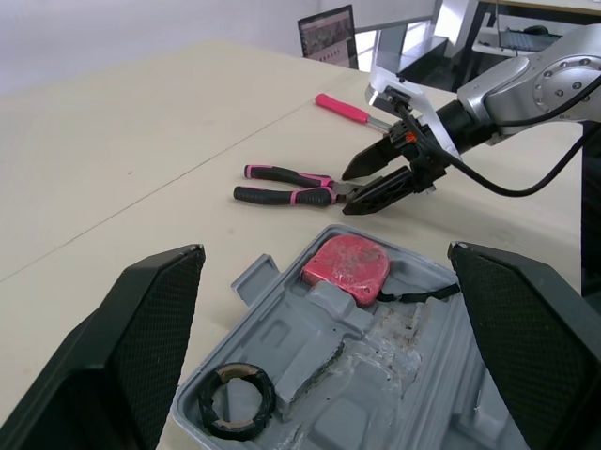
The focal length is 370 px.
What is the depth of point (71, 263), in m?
0.310
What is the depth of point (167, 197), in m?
0.388
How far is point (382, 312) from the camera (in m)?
0.271
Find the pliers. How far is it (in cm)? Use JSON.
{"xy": [322, 191], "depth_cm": 37.9}
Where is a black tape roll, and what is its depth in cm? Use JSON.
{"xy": [245, 430], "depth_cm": 19.5}
